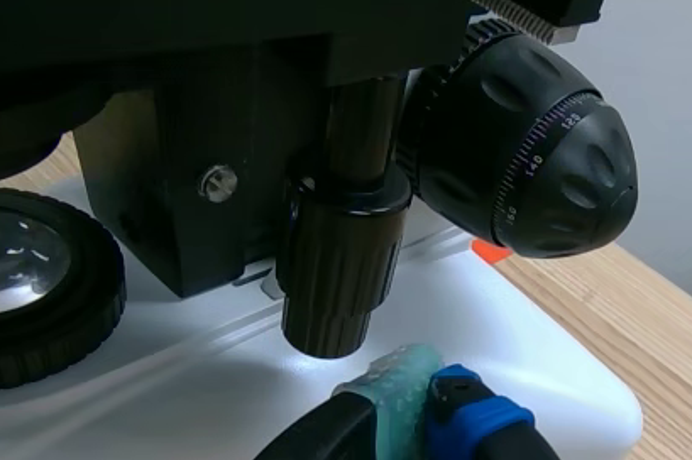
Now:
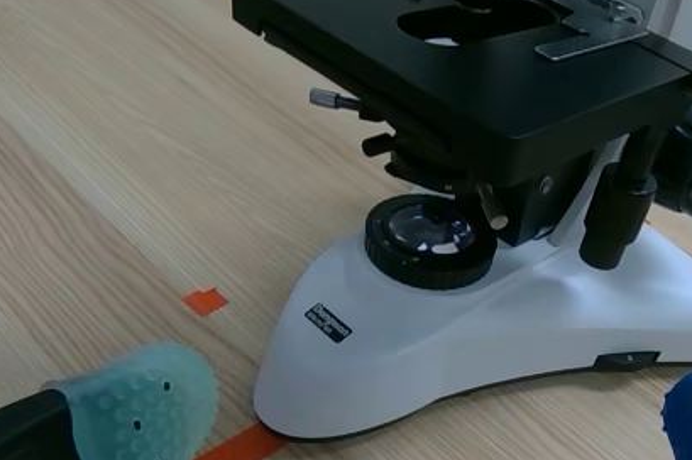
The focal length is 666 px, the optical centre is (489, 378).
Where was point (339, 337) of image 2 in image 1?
out of view
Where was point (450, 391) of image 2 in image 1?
out of view
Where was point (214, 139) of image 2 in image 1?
out of view
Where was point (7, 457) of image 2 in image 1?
on the gripper
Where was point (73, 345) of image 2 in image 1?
out of view
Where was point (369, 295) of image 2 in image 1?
out of view
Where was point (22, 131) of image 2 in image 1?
out of view
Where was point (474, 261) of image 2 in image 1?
[36, 334]
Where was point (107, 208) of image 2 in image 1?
out of view
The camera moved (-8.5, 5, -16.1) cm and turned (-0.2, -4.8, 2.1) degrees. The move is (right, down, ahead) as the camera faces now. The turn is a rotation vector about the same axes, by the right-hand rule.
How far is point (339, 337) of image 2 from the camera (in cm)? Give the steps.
In image 1: out of view, so can't triangulate
Depth ≈ 30.4 cm
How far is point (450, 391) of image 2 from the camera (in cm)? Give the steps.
In image 1: out of view, so can't triangulate
Depth ≈ 35.0 cm
